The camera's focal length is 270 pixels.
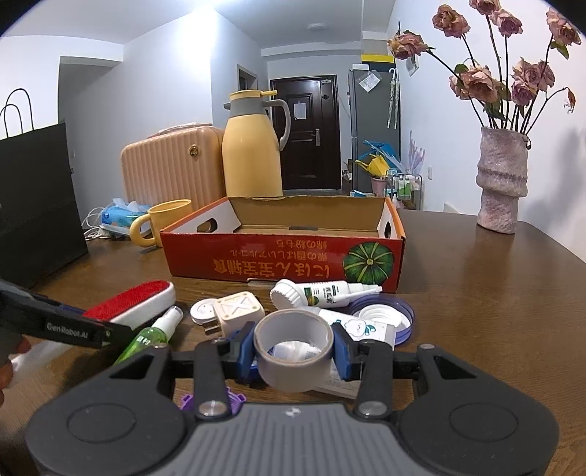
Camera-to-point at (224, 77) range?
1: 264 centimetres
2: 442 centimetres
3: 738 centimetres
1
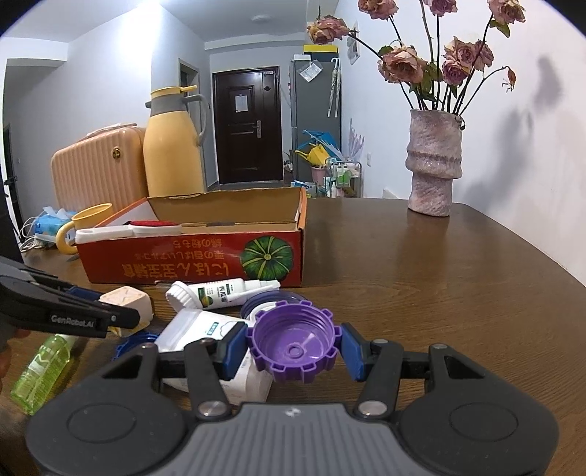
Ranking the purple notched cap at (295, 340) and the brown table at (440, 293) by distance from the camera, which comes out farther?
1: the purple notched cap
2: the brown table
2
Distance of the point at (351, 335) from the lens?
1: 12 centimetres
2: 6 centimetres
1
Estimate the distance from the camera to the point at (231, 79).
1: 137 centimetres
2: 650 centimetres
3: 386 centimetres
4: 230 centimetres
3
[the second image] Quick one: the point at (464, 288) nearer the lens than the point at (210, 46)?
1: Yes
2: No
1
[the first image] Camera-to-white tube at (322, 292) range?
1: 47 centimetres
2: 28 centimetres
2
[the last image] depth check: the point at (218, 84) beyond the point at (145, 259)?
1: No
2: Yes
2
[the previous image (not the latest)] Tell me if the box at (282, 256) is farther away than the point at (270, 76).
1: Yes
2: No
2
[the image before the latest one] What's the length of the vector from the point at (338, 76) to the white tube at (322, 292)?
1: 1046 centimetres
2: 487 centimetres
2
